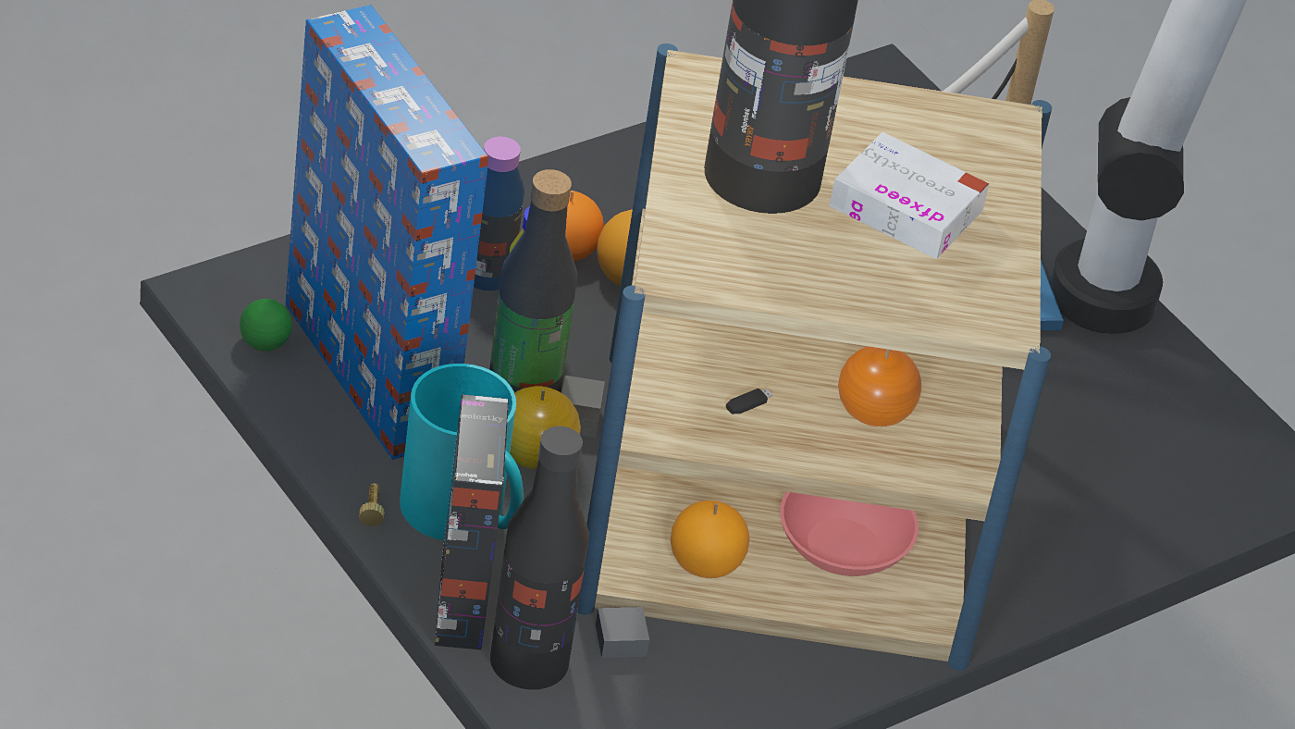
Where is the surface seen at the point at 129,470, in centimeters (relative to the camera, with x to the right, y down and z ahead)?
(-53.7, 11.0, 372.2)

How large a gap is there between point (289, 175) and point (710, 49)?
581 millimetres

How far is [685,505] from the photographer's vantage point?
2.838 meters

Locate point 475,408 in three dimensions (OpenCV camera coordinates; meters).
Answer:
(-0.127, 0.033, 2.658)

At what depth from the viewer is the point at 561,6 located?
4402mm

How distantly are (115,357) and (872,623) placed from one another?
1.324m

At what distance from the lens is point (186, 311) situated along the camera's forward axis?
2959 mm

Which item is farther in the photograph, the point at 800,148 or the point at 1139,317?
the point at 1139,317

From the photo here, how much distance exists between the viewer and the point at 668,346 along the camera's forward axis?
274.3 centimetres

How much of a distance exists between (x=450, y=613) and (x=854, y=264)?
1.328 ft

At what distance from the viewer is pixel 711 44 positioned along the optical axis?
438.1cm

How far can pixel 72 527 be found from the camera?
3651 mm

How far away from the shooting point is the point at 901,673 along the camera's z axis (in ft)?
9.042

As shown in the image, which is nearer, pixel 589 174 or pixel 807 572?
pixel 807 572

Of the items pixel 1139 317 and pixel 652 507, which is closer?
pixel 652 507

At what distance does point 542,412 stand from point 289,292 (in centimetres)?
26.8

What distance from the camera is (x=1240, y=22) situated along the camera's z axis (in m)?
4.550
